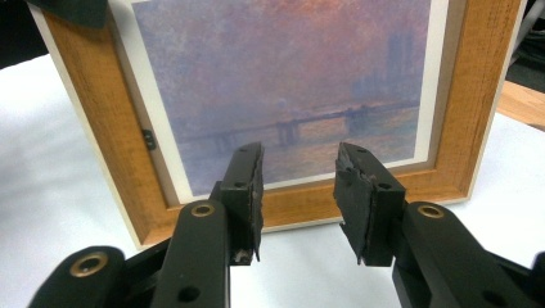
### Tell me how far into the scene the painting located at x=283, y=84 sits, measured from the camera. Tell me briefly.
The distance from the camera to the painting located at x=283, y=84 is 16.0 centimeters.

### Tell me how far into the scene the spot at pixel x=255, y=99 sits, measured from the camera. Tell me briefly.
The distance from the camera to the spot at pixel x=255, y=99 is 16.4 centimeters.

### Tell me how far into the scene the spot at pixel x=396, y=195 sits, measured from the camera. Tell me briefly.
The distance from the camera to the spot at pixel x=396, y=195 is 7.3 centimeters.

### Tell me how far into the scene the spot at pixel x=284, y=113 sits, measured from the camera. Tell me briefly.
The distance from the camera to the spot at pixel x=284, y=113 is 16.9 centimeters.

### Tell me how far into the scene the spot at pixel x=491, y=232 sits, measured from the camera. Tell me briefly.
The distance from the camera to the spot at pixel x=491, y=232 is 20.2 centimeters.

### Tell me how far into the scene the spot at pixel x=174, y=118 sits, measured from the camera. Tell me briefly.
The distance from the camera to the spot at pixel x=174, y=118 is 16.7 centimeters.

